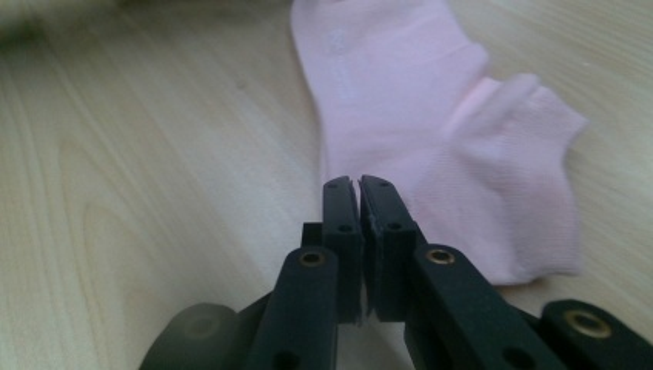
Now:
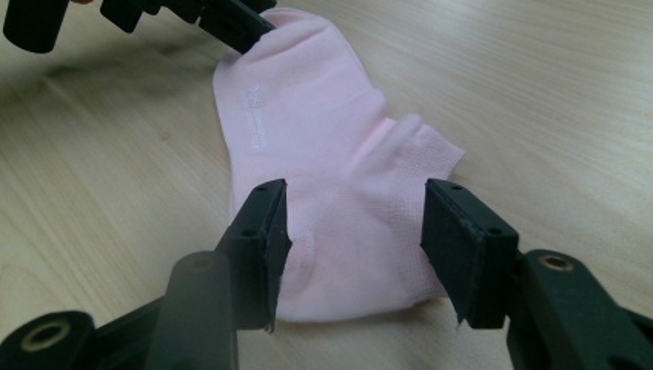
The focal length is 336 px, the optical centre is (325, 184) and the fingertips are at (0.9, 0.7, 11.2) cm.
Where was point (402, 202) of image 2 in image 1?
[516, 168]
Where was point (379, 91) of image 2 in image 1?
[480, 46]
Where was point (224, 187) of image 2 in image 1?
[308, 144]
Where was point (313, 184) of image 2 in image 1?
[409, 143]
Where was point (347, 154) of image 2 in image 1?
[445, 114]
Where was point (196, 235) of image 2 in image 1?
[281, 193]
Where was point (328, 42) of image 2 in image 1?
out of view
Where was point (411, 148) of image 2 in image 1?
[526, 112]
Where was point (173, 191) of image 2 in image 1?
[253, 144]
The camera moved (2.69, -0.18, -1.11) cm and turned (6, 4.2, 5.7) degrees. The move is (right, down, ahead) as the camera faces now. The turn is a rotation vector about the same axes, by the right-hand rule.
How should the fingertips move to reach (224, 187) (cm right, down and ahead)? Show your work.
Same point in image 1: (308, 144)
Lens distortion: small
Without the rotation = (308, 144) rotated by (-6, -4.2, -5.7) degrees = (281, 182)
Parallax in x = 281 − 224 = 57 px
Pixels from centre = 281 − 325 = -44 px
Depth = (focal length × move right − pixels from centre × move ahead) ÷ parallax = (336 × 2.69 − (-44) × (-1.11)) ÷ 57 = (903.84 − 48.84) ÷ 57 = 855 ÷ 57 = 15.0 cm
Right of the camera = (x − centre x) × depth ÷ focal length = (224 − 325) × 15.0 ÷ 336 = -4.5 cm
Down from the camera = (y − centre y) × depth ÷ focal length = (187 − 184) × 15.0 ÷ 336 = 0.1 cm
Offset = (right, down, depth) − fingertips = (-4.5, 0.1, 15.0) − (0.9, 0.7, 11.2) = (-5.4, -0.6, 3.8) cm
Would the fingertips close on that exact spot? no
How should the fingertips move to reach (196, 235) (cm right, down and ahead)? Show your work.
Same point in image 1: (281, 193)
Lens distortion: small
Without the rotation = (281, 193) rotated by (-6, -4.2, -5.7) degrees = (258, 234)
Parallax in x = 258 − 196 = 62 px
Pixels from centre = 258 − 325 = -67 px
Depth = (focal length × move right − pixels from centre × move ahead) ÷ parallax = (336 × 2.69 − (-67) × (-1.11)) ÷ 62 = (903.84 − 74.37) ÷ 62 = 829.47 ÷ 62 = 13.4 cm
Right of the camera = (x − centre x) × depth ÷ focal length = (196 − 325) × 13.4 ÷ 336 = -5.1 cm
Down from the camera = (y − centre y) × depth ÷ focal length = (235 − 184) × 13.4 ÷ 336 = 2.0 cm
Offset = (right, down, depth) − fingertips = (-5.1, 2.0, 13.4) − (0.9, 0.7, 11.2) = (-6.0, 1.3, 2.2) cm
Would the fingertips close on that exact spot? no
